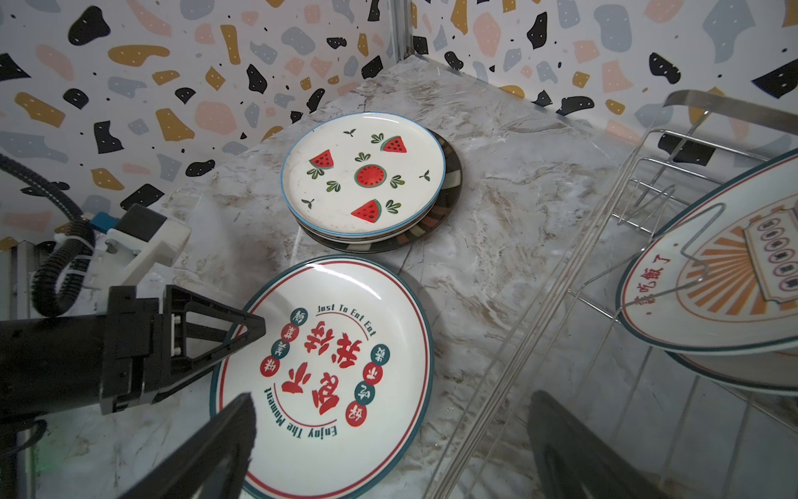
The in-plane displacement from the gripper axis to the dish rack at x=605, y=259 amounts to 225 millimetres to the right and 56 millimetres down.
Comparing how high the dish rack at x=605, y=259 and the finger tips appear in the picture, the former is higher.
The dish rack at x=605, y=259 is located 308 millimetres from the end effector's fingertips.
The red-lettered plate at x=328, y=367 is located 187 millimetres from the end effector's fingertips.
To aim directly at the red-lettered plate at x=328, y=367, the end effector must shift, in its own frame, down.
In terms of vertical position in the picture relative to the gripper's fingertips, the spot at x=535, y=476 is further down.
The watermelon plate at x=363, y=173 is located 302 millimetres from the end effector's fingertips.
